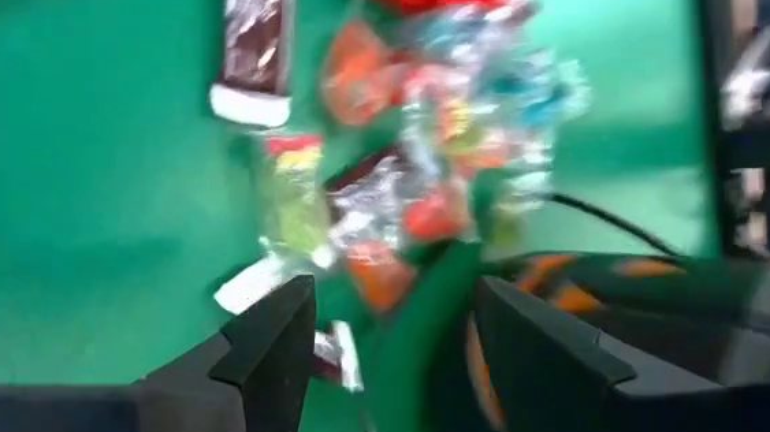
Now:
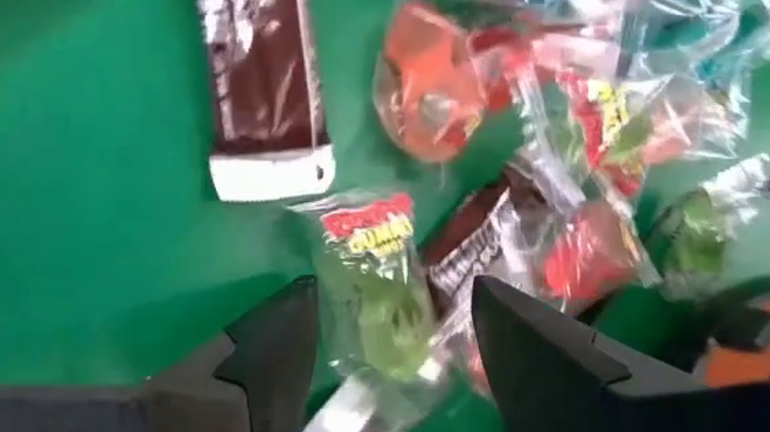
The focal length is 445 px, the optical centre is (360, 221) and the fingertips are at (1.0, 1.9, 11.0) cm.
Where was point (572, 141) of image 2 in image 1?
[437, 133]
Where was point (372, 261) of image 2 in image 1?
[292, 175]
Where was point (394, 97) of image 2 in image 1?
[333, 78]
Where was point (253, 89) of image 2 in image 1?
[250, 49]
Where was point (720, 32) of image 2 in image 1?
[538, 92]
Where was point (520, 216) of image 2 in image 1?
[398, 175]
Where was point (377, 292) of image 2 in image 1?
[293, 195]
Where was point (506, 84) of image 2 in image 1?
[403, 87]
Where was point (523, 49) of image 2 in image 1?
[417, 69]
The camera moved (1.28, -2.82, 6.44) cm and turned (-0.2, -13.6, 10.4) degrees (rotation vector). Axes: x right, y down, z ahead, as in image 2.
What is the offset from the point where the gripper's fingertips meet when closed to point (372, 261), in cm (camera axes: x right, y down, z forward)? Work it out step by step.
Match in image 1: (292, 175)
Lens distortion: small
Corrected for the turn = (292, 175) rotated by (0.2, 13.6, -10.4) degrees = (390, 177)
Parallax in y = 177 - 261 = -84 px
Pixels from centre = 177 - 221 = -44 px
Depth = (focal length * move down - pixels from centre * move ahead) / parallax = (445 * (-2.82) - (-44) * 6.44) / (-84) = (-1254.9 - (-283.36)) / (-84) = -971.54 / (-84) = 11.6 cm
Right of the camera = (x - centre x) * depth / focal length = (372 - 360) * 11.6 / 445 = 0.3 cm
Down from the camera = (y - centre y) * depth / focal length = (261 - 221) * 11.6 / 445 = 1.0 cm
Offset = (right, down, depth) - fingertips = (0.3, 1.0, 11.6) - (1.0, 1.9, 11.0) = (-0.7, -0.9, 0.6) cm
Between the fingers? maybe
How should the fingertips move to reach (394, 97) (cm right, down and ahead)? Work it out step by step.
Match in image 1: (333, 78)
Lens distortion: small
Corrected for the turn = (333, 78) rotated by (0.2, 13.6, -10.4) degrees = (413, 73)
Parallax in y = 73 - 97 = -24 px
Pixels from centre = 73 - 221 = -148 px
Depth = (focal length * move down - pixels from centre * move ahead) / parallax = (445 * (-2.82) - (-148) * 6.44) / (-24) = (-1254.9 - (-953.12)) / (-24) = -301.78 / (-24) = 12.6 cm
Right of the camera = (x - centre x) * depth / focal length = (394 - 360) * 12.6 / 445 = 1.0 cm
Down from the camera = (y - centre y) * depth / focal length = (97 - 221) * 12.6 / 445 = -3.5 cm
Offset = (right, down, depth) - fingertips = (1.0, -3.5, 12.6) - (1.0, 1.9, 11.0) = (0.0, -5.4, 1.6) cm
Between the fingers? no
